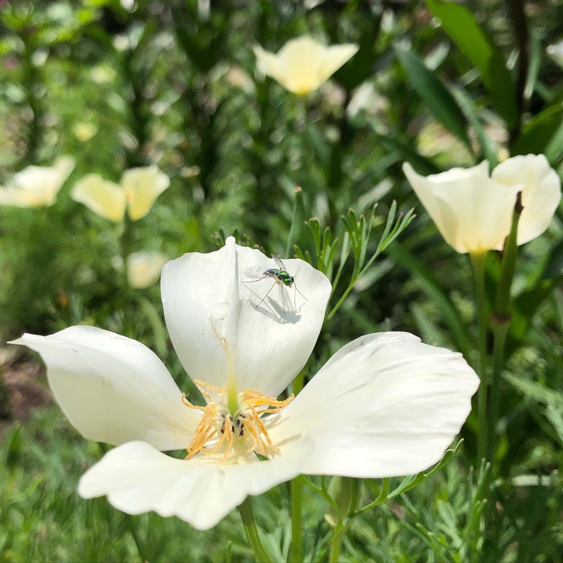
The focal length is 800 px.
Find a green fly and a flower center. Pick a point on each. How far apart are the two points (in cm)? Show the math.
Green fly: at (276, 277), depth: about 12.4 cm
Flower center: at (232, 416), depth: about 11.6 cm
Offset across the image: about 2.1 cm
Depth offset = 12.4 - 11.6 = 0.8 cm
Total distance = sqrt(offset across the image^2 + depth offset^2) = sqrt(2.1^2 + 0.8^2) = 2.2 cm
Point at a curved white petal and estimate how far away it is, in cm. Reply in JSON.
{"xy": [185, 481], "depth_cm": 9.7}
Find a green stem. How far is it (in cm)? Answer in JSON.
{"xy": [502, 325], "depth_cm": 14.7}
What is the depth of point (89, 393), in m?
0.10
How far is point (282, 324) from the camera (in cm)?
12.2
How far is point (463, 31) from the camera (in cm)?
18.9
